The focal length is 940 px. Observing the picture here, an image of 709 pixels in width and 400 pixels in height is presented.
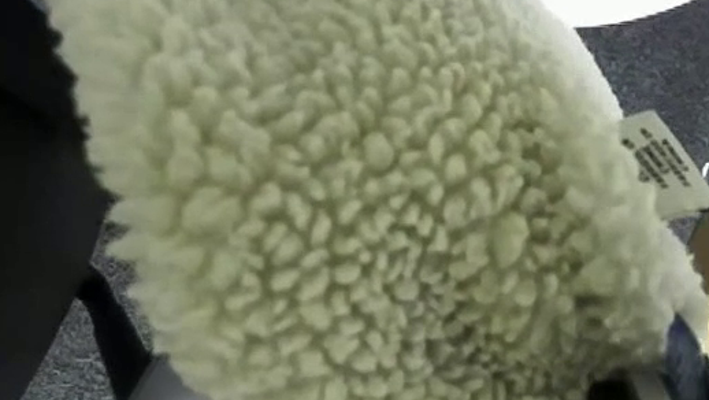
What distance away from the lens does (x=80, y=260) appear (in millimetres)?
1121

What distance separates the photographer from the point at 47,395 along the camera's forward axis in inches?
63.76

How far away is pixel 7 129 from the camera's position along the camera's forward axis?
1.054m

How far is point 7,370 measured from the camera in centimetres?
110.3

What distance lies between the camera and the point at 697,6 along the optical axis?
2041mm

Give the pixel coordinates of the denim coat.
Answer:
(346,143)

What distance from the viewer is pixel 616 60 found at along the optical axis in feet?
6.486
